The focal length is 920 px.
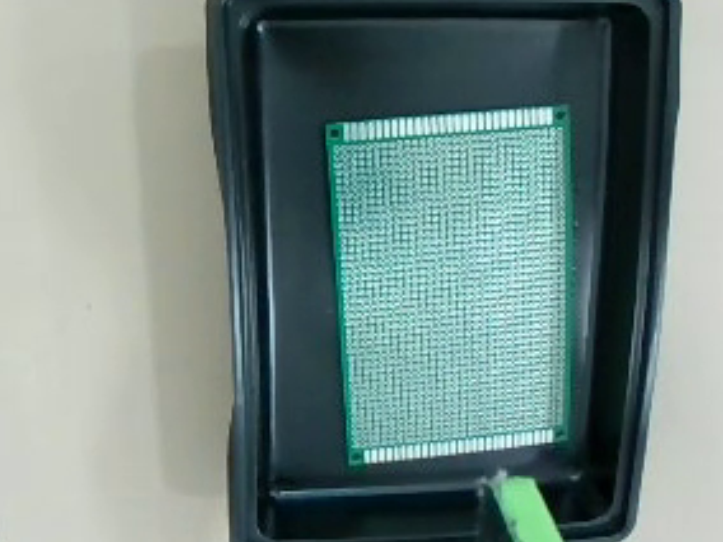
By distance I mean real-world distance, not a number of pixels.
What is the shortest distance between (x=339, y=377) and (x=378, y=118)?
88 mm

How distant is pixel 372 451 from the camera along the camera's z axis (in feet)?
1.045

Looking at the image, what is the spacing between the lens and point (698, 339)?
32.4cm

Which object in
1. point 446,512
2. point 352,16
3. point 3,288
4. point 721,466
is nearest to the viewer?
point 352,16

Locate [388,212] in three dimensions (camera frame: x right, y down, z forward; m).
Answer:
(0.009, -0.019, 0.295)

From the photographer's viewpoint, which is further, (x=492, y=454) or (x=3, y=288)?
(x=492, y=454)

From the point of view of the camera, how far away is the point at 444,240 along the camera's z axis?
0.984 ft

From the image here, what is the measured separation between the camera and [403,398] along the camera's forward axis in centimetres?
31.4

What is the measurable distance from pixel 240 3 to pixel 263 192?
6.4cm

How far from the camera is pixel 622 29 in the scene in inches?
10.74

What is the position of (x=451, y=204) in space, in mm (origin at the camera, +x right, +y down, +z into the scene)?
(30, -21, 297)

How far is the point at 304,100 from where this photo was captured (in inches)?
11.03

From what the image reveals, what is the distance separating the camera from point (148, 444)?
1.020 feet

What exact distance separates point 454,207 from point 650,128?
0.068 m

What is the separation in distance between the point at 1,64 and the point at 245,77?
0.083m

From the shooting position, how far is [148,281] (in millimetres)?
295

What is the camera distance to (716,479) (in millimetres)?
343

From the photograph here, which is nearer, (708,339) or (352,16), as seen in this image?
(352,16)

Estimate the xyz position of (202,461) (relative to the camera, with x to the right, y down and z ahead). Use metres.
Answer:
(-0.055, 0.068, 0.315)

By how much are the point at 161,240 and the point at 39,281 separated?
4.4cm

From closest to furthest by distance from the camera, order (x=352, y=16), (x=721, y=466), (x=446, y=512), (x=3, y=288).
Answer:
(x=352, y=16), (x=3, y=288), (x=446, y=512), (x=721, y=466)

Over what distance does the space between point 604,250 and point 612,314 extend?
0.021m

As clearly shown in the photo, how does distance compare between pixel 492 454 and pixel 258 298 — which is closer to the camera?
pixel 258 298
